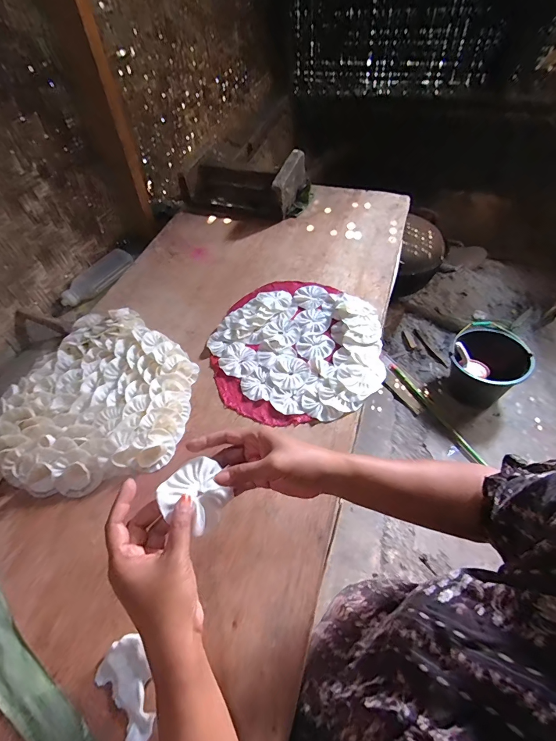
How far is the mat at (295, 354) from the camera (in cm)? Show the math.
Opposite edges: (205, 346), (381, 346)
Real size ≈ 35.7 cm
Size in the image = 381 − 205 = 176 px
Focal length ≈ 350 px
Depth = focal length × real size / size in the image = 350 × 35.7 / 176 = 71.0 cm
